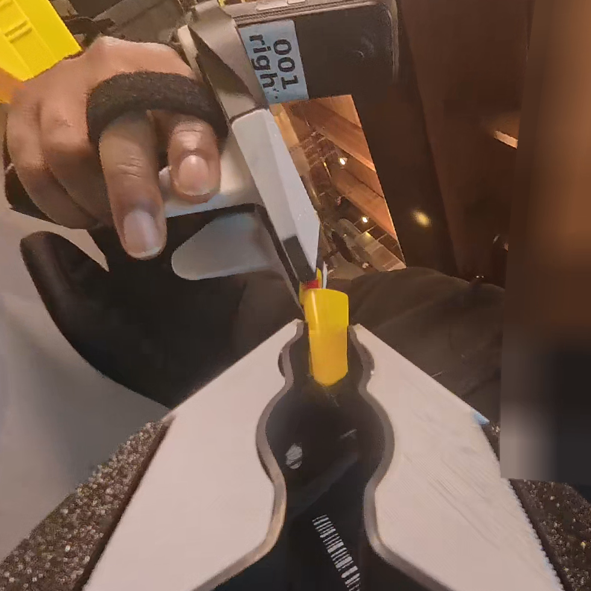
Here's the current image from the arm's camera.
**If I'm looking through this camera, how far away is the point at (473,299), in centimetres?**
38.9 cm

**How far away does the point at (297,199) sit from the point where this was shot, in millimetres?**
177 mm

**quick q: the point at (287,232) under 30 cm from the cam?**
Yes

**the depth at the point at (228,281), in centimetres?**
44.4 cm

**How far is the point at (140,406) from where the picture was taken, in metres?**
0.355 m

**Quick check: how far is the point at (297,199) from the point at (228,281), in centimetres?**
27.4 cm

